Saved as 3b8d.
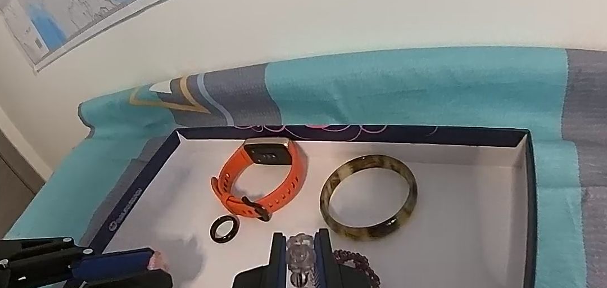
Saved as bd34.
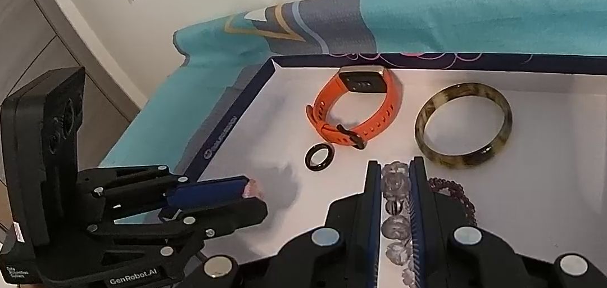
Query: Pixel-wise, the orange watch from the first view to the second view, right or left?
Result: right
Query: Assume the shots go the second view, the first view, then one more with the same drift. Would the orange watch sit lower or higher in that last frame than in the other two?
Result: lower
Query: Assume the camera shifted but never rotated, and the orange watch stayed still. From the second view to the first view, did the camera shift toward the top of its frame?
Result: yes
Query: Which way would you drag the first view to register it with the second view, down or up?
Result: up
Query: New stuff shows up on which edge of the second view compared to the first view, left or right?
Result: left
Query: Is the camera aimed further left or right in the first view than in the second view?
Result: right
